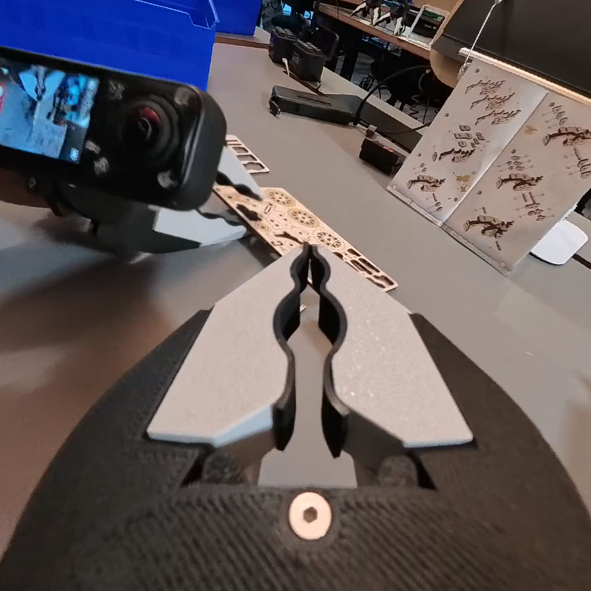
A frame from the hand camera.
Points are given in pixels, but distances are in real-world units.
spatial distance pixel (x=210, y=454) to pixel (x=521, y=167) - 400 millimeters
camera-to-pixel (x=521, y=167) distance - 335 millimeters
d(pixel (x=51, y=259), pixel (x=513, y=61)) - 474 millimeters
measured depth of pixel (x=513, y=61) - 348 millimeters
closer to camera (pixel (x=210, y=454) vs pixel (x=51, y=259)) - pixel (x=210, y=454)
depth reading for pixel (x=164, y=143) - 117 millimeters
